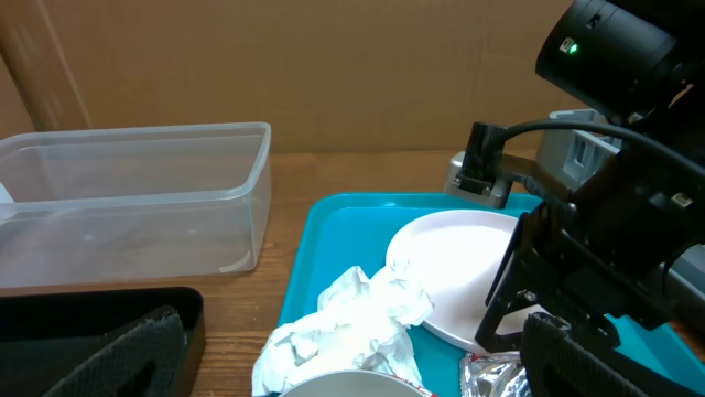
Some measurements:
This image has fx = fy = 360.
The camera is separated from the surface at (221, 146) by 17.7 in.
The camera is separated from the surface at (498, 136) by 8.1 in.
The surface at (492, 253) sits 14.5 in from the camera.
The surface at (175, 235) appears at a camera distance of 12.9 in.
Straight-line distance, the surface at (267, 97) to the surface at (205, 74): 4.1 in.
Along the optical axis, the surface at (267, 97) is offset behind the surface at (463, 329) by 12.2 in.
